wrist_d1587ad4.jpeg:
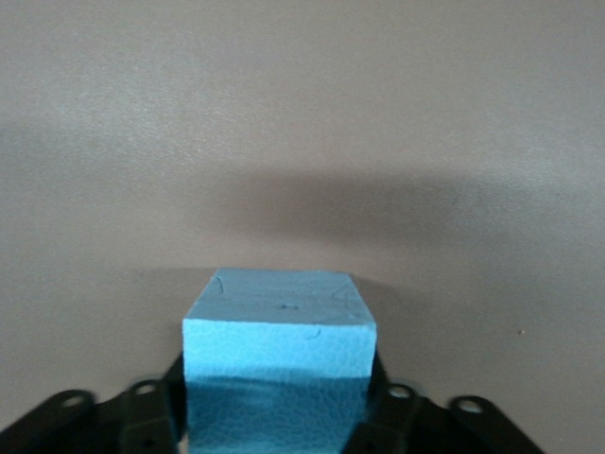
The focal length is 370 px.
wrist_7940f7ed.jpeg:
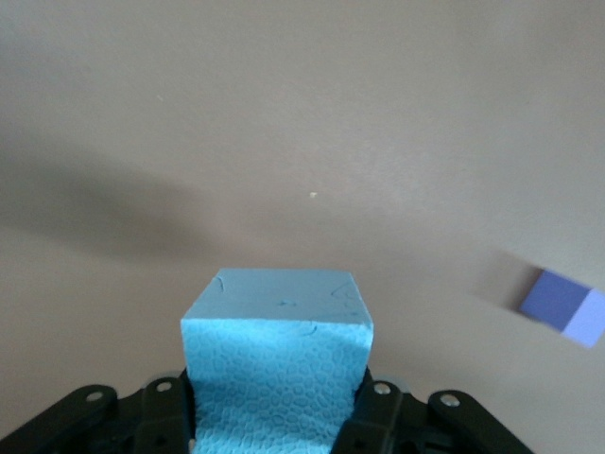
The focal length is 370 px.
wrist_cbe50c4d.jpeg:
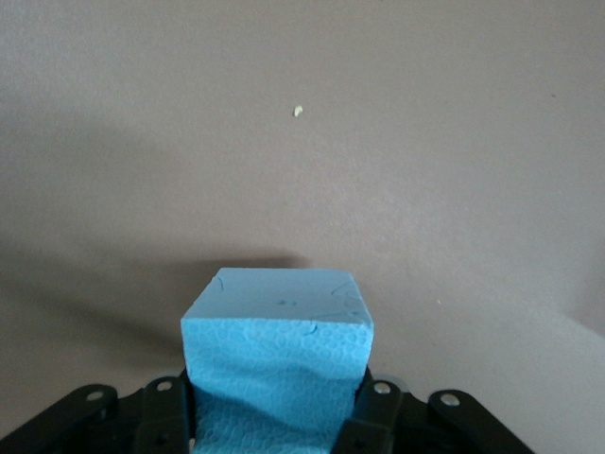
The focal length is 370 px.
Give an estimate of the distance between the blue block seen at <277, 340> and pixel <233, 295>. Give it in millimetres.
25 mm
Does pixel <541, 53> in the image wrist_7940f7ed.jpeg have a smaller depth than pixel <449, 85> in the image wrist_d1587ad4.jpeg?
no
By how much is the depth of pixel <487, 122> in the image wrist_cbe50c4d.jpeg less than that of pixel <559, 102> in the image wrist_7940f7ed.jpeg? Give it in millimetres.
174 mm
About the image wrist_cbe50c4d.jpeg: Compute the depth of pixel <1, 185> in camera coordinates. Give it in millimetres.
151 mm
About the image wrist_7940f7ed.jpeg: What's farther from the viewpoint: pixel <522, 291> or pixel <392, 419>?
pixel <522, 291>
